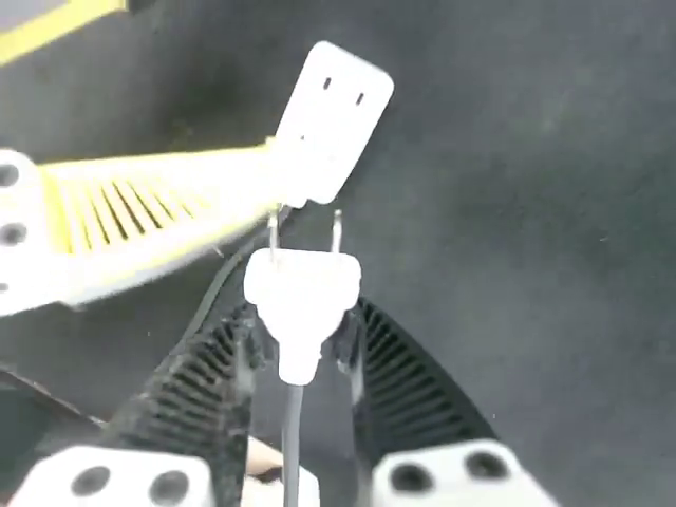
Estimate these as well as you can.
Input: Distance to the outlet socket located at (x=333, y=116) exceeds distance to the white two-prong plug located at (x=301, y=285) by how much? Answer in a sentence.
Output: The camera's distance to the outlet socket located at (x=333, y=116) is greater than its distance to the white two-prong plug located at (x=301, y=285) by 42 millimeters.
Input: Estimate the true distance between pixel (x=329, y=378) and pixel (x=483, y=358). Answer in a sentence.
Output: From pixel (x=329, y=378) to pixel (x=483, y=358) it is 77 millimeters.
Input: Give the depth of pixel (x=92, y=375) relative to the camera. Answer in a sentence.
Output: The depth at pixel (x=92, y=375) is 254 millimeters.
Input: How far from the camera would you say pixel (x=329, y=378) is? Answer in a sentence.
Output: The distance from the camera to pixel (x=329, y=378) is 245 millimeters.
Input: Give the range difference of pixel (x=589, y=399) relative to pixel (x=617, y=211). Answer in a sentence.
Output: The front-to-back separation from pixel (x=617, y=211) back to pixel (x=589, y=399) is 49 millimeters.
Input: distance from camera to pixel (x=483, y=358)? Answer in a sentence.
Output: In this image, the depth of pixel (x=483, y=358) is roughly 234 millimeters.
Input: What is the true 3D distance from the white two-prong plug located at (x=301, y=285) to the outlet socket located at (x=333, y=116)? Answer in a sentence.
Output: The actual distance between the white two-prong plug located at (x=301, y=285) and the outlet socket located at (x=333, y=116) is close to 69 millimeters.
